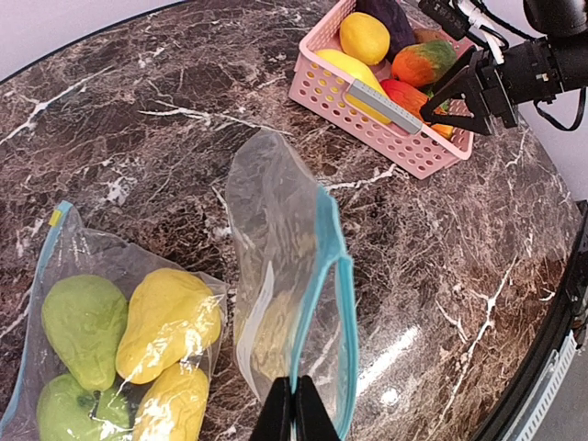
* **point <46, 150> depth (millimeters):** 263
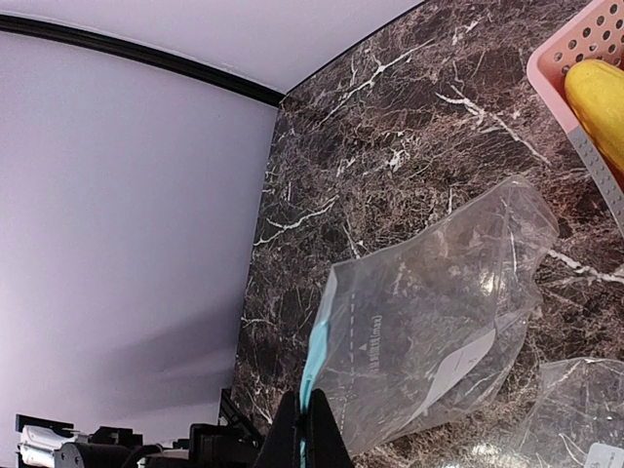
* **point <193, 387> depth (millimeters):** 668
